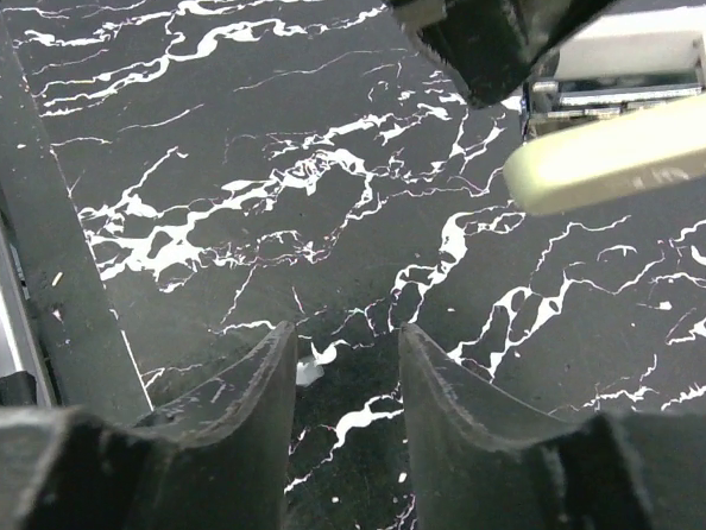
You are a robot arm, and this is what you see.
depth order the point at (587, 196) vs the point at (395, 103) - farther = the point at (395, 103)
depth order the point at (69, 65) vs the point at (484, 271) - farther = the point at (69, 65)
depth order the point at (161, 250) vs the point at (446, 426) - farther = the point at (161, 250)
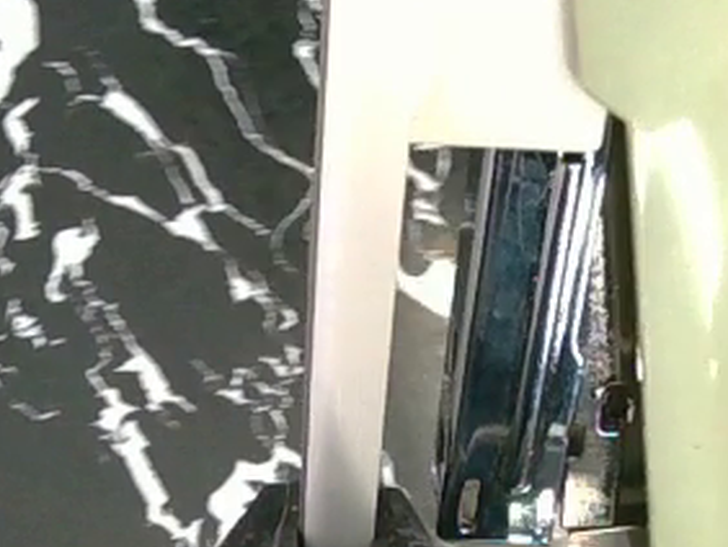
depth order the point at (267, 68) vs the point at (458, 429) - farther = the point at (267, 68)
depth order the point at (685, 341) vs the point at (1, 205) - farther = the point at (1, 205)
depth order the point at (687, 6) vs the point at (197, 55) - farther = the point at (197, 55)
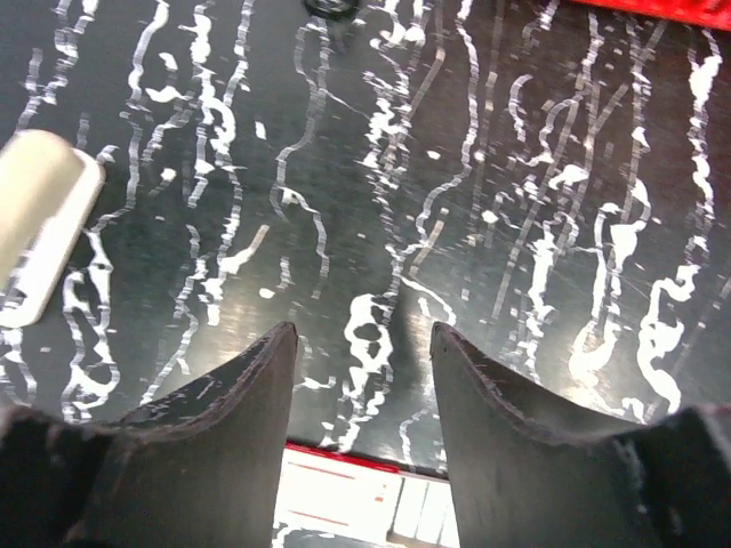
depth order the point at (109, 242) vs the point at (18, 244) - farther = the point at (109, 242)
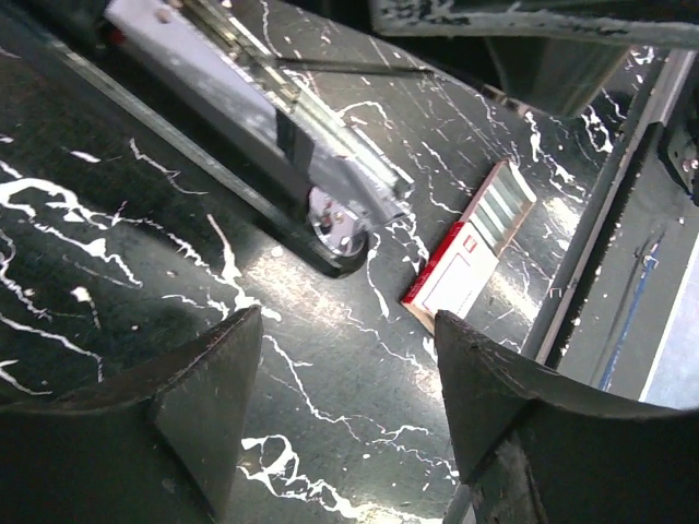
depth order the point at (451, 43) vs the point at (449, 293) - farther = the point at (449, 293)
